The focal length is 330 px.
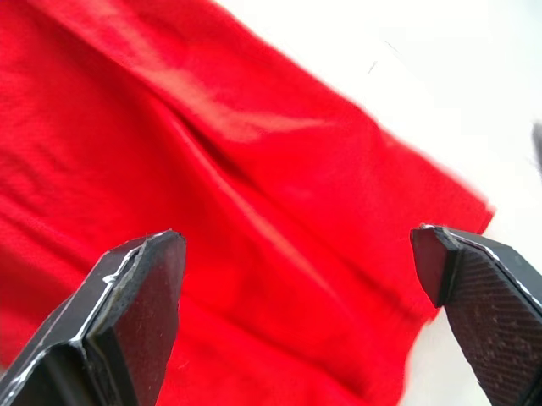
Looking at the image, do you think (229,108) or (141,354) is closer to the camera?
(141,354)

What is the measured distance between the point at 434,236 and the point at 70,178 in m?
0.14

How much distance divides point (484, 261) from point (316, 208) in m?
0.09

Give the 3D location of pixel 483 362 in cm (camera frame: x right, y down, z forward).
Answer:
(4.7, 3.5, 7.2)

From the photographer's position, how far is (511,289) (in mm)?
64

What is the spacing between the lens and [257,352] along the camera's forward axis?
13.2 cm

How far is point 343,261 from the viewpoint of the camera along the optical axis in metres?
0.15

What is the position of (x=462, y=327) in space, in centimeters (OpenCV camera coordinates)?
(4.7, 3.1, 7.9)

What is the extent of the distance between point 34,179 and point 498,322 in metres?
0.16

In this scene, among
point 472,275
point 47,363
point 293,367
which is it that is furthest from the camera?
point 293,367

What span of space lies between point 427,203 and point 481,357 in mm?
107

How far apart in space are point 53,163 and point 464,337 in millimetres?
160

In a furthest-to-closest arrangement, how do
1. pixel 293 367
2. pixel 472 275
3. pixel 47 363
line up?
pixel 293 367 → pixel 472 275 → pixel 47 363

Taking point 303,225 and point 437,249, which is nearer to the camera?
point 437,249

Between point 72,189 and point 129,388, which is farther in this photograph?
point 72,189

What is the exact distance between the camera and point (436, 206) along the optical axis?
0.17 meters

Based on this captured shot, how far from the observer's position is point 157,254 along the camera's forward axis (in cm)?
7.5

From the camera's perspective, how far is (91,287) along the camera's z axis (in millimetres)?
63

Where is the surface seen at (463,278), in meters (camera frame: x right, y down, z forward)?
(0.046, 0.018, 0.078)

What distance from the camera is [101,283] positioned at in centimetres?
6.4

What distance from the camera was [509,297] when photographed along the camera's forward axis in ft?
0.21

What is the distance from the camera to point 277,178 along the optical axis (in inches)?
6.15
